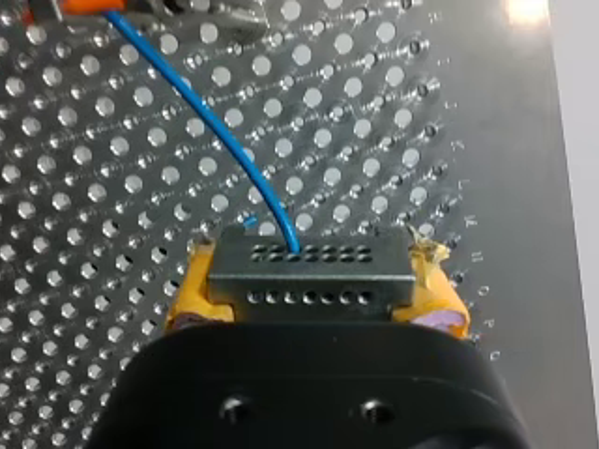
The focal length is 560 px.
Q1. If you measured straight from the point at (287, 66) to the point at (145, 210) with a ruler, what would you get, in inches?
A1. 4.2

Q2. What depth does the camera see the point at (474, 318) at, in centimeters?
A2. 33.2

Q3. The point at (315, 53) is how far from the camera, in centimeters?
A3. 28.8

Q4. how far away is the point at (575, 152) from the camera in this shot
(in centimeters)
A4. 31.3

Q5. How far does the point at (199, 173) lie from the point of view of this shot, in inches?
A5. 11.8

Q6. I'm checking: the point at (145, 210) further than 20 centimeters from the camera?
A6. Yes.

